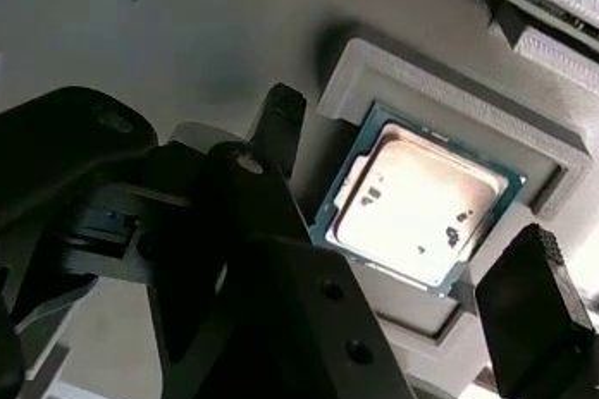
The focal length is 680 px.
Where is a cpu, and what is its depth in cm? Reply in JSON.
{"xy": [413, 196], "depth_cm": 15.1}
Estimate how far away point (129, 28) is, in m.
0.146
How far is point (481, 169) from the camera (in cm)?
14.8
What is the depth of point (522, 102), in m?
0.152
